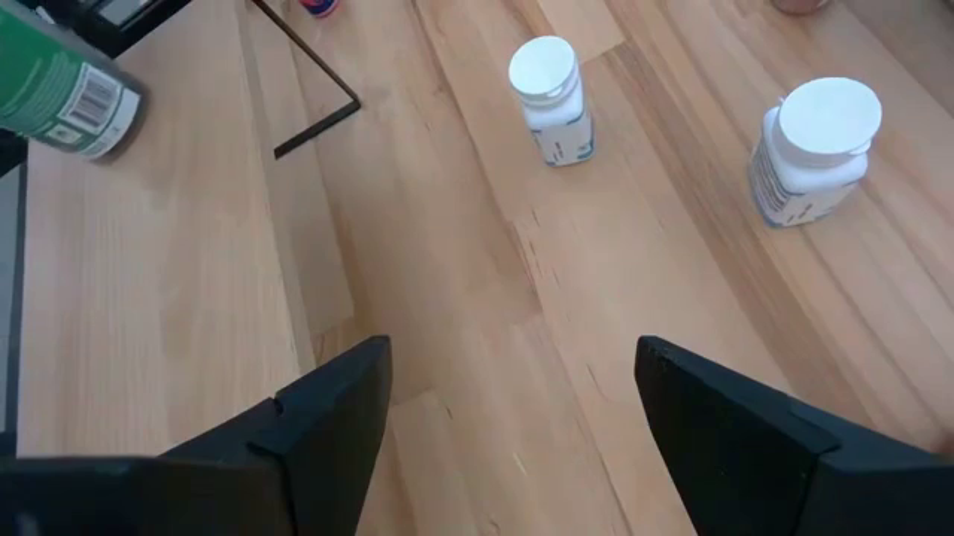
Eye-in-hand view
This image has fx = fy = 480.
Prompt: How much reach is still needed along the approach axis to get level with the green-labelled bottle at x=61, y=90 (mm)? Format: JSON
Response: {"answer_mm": 186}

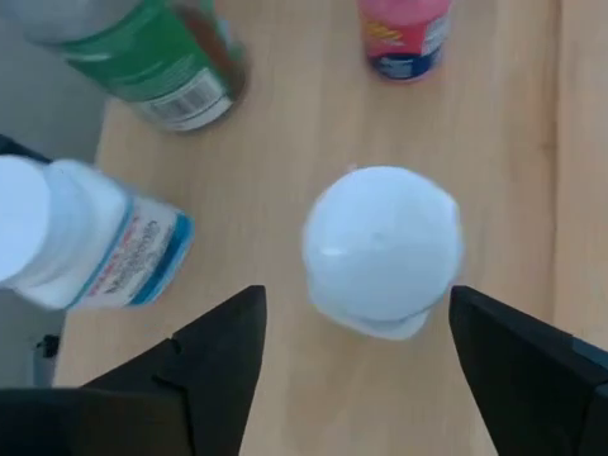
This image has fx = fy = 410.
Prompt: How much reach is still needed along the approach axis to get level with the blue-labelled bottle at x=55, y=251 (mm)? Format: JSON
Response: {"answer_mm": 17}

